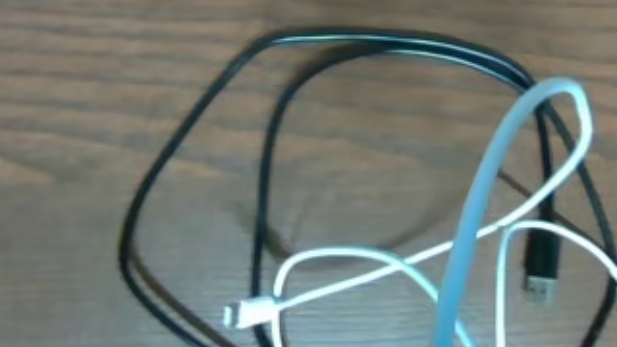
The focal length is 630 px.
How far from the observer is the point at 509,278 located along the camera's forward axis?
0.286 metres

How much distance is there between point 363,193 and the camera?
291mm

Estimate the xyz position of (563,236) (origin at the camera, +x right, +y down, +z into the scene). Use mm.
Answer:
(122, 30, 285)

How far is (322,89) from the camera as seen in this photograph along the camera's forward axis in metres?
0.292

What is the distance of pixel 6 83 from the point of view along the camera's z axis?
299 mm

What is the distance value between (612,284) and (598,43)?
0.387 ft

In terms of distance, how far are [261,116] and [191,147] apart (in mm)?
33

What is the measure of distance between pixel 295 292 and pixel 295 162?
0.194 feet

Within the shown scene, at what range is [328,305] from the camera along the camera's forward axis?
291 mm

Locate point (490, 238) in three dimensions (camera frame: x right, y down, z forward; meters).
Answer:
(0.086, 0.031, 0.287)

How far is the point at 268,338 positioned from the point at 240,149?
87mm

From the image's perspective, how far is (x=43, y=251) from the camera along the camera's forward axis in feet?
0.978

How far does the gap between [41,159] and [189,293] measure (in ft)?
0.284

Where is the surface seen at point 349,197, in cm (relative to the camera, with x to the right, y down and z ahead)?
(2.0, 1.1, 29.1)

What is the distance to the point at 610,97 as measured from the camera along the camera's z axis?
28.4 cm

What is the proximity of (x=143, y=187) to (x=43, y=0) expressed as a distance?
0.092 metres

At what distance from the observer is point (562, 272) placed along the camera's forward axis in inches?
11.21

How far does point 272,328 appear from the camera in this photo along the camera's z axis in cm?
29.1
